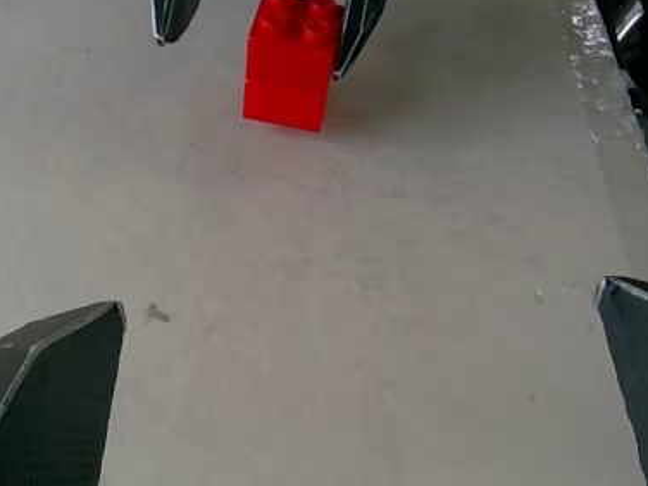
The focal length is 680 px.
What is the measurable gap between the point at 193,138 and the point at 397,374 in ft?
0.412

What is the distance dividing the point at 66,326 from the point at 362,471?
12.1 centimetres

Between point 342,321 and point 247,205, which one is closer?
point 342,321

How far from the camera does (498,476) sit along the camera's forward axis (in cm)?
18.5

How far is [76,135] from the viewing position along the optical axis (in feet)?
0.862

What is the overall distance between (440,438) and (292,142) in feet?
0.433

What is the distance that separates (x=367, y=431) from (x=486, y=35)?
21.9 centimetres

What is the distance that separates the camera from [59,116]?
0.269 m

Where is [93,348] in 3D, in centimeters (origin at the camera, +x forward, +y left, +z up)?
(8.8, 3.0, -1.4)

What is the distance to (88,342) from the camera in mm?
87

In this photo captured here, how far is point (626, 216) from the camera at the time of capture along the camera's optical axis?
0.850 feet

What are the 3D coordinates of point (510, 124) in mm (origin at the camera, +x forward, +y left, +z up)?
(290, -78, 49)

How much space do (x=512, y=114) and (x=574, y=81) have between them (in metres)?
0.043

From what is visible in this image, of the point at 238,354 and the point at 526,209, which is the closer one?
the point at 238,354

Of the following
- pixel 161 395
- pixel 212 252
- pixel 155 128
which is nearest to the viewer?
pixel 161 395

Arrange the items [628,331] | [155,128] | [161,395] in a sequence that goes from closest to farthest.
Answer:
1. [628,331]
2. [161,395]
3. [155,128]

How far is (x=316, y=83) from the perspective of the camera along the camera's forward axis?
25.8cm

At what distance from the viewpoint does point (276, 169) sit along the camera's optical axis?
0.852 feet

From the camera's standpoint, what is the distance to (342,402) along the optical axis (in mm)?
197

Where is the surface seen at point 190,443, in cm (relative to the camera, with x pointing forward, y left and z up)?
(18.3, 3.7, -5.5)

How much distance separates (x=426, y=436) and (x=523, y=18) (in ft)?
0.782

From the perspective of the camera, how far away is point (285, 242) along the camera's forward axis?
236 millimetres
